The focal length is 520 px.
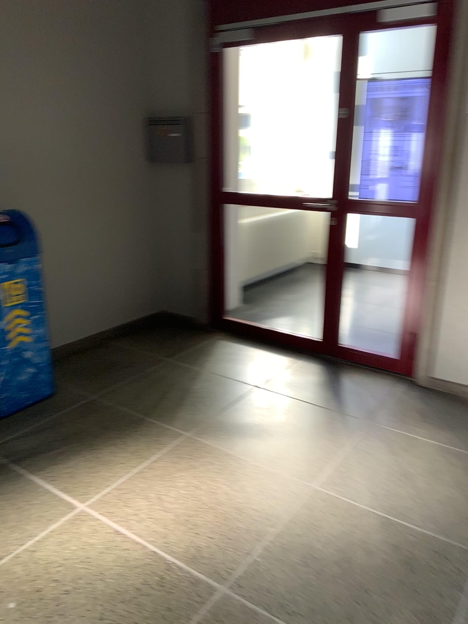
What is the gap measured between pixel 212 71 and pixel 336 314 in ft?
6.33

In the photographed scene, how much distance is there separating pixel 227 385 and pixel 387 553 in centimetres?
152

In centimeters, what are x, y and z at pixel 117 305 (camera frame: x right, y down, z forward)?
(-92, -4, 406)

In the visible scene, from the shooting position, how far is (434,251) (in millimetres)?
3018

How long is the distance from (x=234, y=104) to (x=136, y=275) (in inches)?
60.7

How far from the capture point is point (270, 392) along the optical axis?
10.3 ft

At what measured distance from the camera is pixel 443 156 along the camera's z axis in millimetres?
2877

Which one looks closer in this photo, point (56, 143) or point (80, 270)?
point (56, 143)

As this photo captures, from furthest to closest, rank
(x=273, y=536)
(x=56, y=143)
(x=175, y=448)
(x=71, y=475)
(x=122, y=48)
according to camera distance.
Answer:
(x=122, y=48)
(x=56, y=143)
(x=175, y=448)
(x=71, y=475)
(x=273, y=536)

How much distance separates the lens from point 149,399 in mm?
3045

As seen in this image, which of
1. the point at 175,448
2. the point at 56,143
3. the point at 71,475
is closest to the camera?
the point at 71,475

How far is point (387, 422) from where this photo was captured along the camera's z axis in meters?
2.82

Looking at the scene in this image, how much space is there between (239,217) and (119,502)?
9.38 ft

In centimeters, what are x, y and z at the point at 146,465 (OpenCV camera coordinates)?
(-41, 72, 242)

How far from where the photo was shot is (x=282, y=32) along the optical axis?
10.8 ft

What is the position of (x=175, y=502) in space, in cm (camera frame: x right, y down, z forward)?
(-25, 80, 218)

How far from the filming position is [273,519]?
6.84 ft

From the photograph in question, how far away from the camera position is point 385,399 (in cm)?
307

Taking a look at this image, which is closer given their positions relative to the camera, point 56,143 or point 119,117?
point 56,143

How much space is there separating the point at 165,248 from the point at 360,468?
251cm

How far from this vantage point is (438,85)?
2.83 m

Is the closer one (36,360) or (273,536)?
(273,536)

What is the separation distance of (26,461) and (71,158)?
6.55 feet
